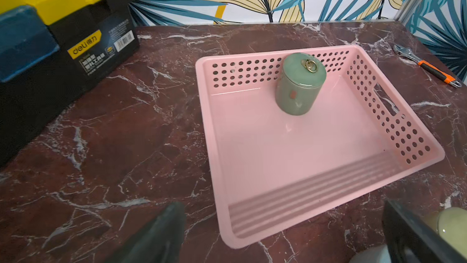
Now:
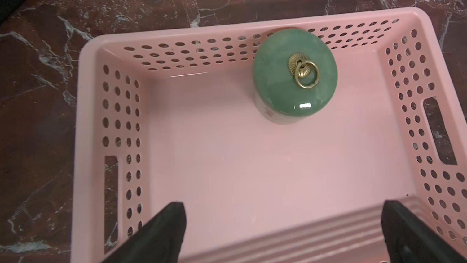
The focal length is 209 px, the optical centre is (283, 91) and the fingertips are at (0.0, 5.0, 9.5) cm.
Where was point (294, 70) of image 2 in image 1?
[305, 65]
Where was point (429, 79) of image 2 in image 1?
[372, 74]
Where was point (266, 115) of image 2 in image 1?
[286, 107]
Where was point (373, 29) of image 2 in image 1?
[337, 57]
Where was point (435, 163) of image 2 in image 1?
[391, 119]
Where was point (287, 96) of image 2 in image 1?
[303, 76]
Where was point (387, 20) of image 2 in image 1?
[343, 51]
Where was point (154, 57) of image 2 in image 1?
[223, 74]
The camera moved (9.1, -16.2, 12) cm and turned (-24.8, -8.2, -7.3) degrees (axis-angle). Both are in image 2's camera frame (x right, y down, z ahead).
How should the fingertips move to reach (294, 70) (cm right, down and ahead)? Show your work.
In image 1: (305, 65)
Lens distortion: small
Corrected for the turn = (305, 65) rotated by (24.8, 8.2, 7.3) degrees = (353, -35)
Disparity in y = -35 - 70 = -105 px
Pixels from centre = -35 - 91 = -126 px
Depth = (focal length × move down - pixels from centre × move ahead) / disparity = (209 × (-16.2) - (-126) × 12) / (-105) = (-3385.8 - (-1512)) / (-105) = -1873.8 / (-105) = 17.8 cm
Right of the camera = (x - centre x) × depth / focal length = (294 - 283) × 17.8 / 209 = 0.9 cm
Down from the camera = (y - centre y) × depth / focal length = (70 - 91) × 17.8 / 209 = -1.8 cm
From the fingertips = (right, down, depth) - fingertips = (0.9, -1.8, 17.8) - (0.0, 5.0, 9.5) = (0.9, -6.8, 8.3) cm
Would closing now pinch that exact spot? no
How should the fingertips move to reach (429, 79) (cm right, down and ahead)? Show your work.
In image 1: (372, 74)
Lens distortion: small
Corrected for the turn = (372, 74) rotated by (24.8, 8.2, 7.3) degrees = (434, -16)
Disparity in y = -16 - 79 = -95 px
Pixels from centre = -16 - 91 = -107 px
Depth = (focal length × move down - pixels from centre × move ahead) / disparity = (209 × (-16.2) - (-107) × 12) / (-95) = (-3385.8 - (-1284)) / (-95) = -2101.8 / (-95) = 22.1 cm
Right of the camera = (x - centre x) × depth / focal length = (429 - 283) × 22.1 / 209 = 15.4 cm
Down from the camera = (y - centre y) × depth / focal length = (79 - 91) × 22.1 / 209 = -1.3 cm
From the fingertips = (right, down, depth) - fingertips = (15.4, -1.3, 22.1) - (0.0, 5.0, 9.5) = (15.4, -6.3, 12.6) cm
Would closing now pinch that exact spot? no
